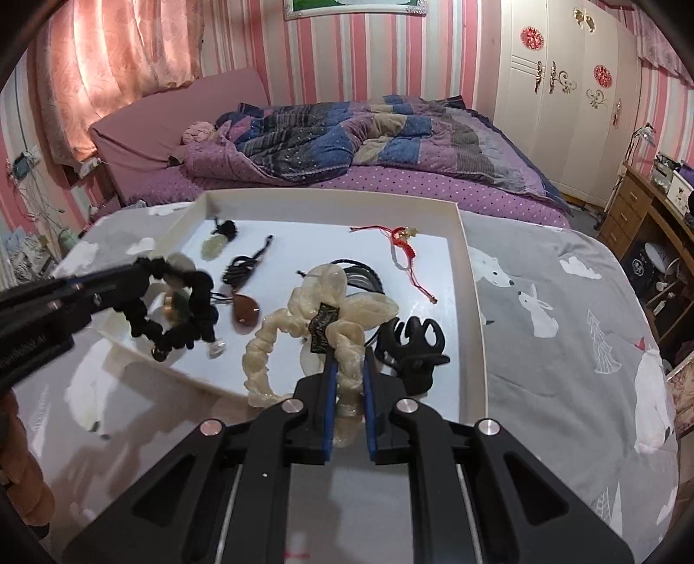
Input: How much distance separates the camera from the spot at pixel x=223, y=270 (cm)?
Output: 26
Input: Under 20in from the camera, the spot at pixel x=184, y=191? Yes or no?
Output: No
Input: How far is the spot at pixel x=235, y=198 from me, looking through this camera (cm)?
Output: 31
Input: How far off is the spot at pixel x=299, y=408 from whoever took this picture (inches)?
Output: 3
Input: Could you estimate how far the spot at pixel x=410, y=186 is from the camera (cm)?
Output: 90
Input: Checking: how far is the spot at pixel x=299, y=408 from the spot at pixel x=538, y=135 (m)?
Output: 2.52
